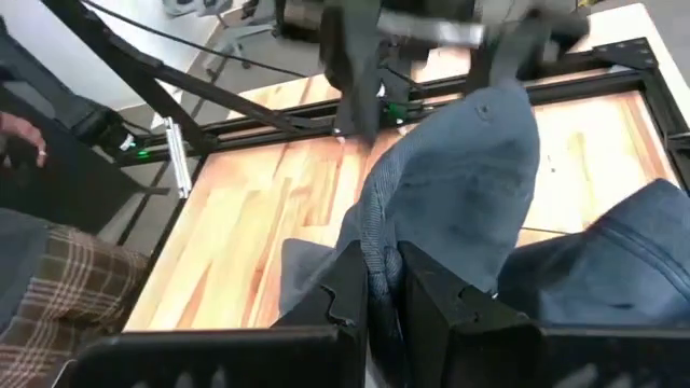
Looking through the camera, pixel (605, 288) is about 8.6 in away.
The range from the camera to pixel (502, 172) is 5.5 in.
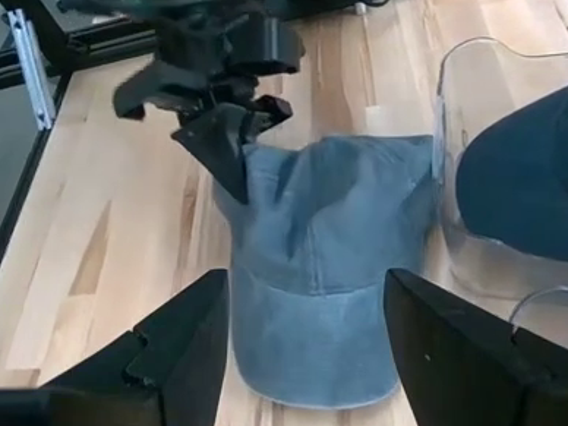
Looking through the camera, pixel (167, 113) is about 22.5 in away.
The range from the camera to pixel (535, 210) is 12.1 in.
